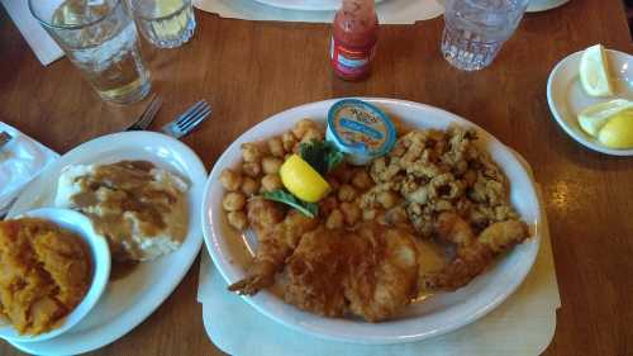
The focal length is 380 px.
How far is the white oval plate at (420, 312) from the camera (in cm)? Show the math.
Edge pixels: (202, 219), (542, 219)
Actual span ≈ 29.7 cm
Apparent span = 542 − 202 = 340 px
Depth = focal length × actual span / apparent span = 380 × 29.7 / 340 = 33.2 cm
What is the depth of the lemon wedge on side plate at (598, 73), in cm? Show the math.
Edge pixels: (591, 45), (599, 97)
Actual span ≈ 5.7 cm
Apparent span = √((599 − 591)² + (97 − 45)²) = 53 px
Depth = focal length × actual span / apparent span = 380 × 5.7 / 53 = 40.9 cm
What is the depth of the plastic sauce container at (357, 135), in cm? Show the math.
Edge pixels: (325, 132), (397, 132)
Actual span ≈ 7.0 cm
Apparent span = 397 − 325 = 72 px
Depth = focal length × actual span / apparent span = 380 × 7.0 / 72 = 36.9 cm
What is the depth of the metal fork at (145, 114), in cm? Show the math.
Edge pixels: (160, 96), (130, 130)
Actual span ≈ 5.0 cm
Apparent span = √((160 − 130)² + (130 − 96)²) = 45 px
Depth = focal length × actual span / apparent span = 380 × 5.0 / 45 = 42.2 cm
